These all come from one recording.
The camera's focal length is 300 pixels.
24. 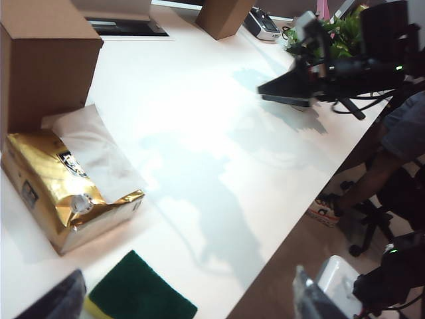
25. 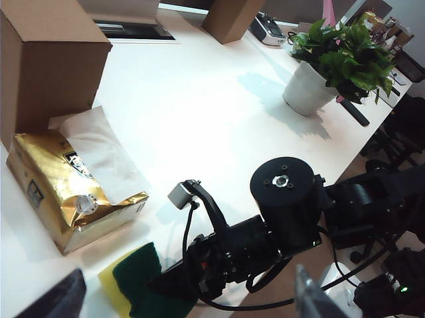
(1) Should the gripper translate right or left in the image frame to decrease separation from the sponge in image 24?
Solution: left
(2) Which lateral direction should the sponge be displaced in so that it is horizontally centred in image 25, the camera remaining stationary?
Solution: right
